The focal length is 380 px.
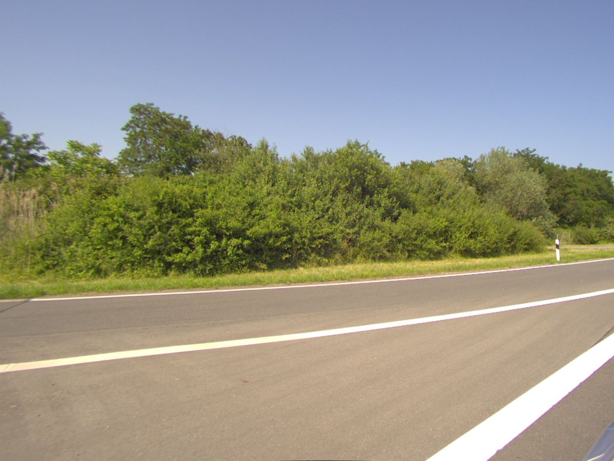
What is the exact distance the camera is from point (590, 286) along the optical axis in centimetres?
967

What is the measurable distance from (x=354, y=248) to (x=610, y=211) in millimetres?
63133

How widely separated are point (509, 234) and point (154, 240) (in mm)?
22475

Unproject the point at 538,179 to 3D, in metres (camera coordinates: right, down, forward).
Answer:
(28.52, -6.06, 45.53)

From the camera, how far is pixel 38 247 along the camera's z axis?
13779 millimetres

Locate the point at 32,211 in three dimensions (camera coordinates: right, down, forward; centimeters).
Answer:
(-1186, -81, 1708)

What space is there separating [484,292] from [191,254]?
31.0ft

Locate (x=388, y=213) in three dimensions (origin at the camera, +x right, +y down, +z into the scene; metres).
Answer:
(4.61, -0.92, 21.17)

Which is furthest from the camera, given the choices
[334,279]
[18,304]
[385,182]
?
[385,182]

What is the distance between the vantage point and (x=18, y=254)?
45.4 feet

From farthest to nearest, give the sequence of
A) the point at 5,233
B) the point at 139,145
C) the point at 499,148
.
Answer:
the point at 499,148
the point at 139,145
the point at 5,233

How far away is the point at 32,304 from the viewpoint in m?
8.05

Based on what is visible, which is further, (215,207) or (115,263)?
(215,207)

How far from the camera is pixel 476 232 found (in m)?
23.6

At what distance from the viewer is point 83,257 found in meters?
13.2

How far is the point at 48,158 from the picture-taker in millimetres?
26217

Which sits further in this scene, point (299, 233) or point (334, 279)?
point (299, 233)

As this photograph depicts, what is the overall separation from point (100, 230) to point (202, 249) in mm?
3407

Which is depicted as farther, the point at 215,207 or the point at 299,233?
the point at 299,233

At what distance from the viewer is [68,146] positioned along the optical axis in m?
27.4

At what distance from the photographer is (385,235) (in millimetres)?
19397

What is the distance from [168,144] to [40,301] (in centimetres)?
3586

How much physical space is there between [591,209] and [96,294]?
62.0 meters
